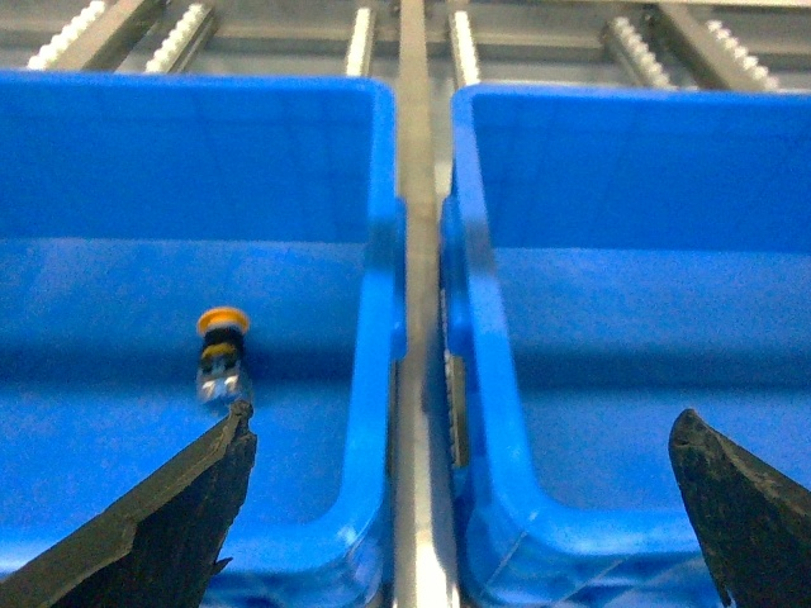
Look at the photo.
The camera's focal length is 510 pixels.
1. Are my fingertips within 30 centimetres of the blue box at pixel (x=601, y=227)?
no
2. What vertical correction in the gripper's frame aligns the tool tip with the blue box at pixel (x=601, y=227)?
9.6 centimetres down
